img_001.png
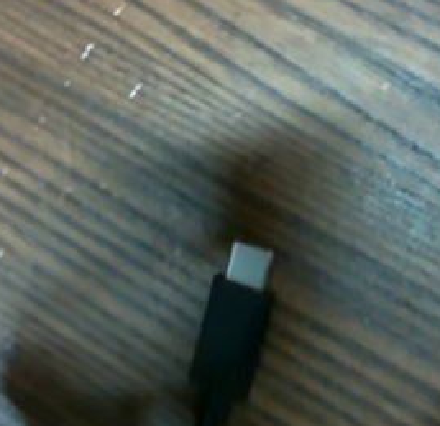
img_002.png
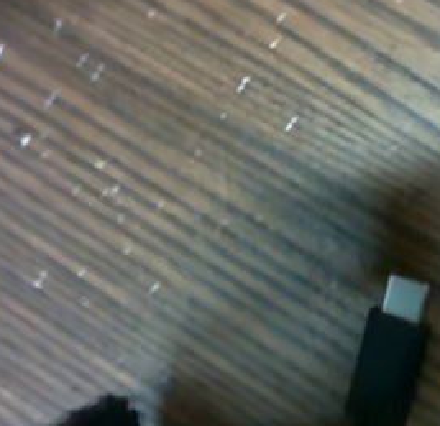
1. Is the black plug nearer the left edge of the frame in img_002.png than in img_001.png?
no
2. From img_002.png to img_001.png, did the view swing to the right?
yes
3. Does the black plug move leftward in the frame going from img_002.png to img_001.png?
yes
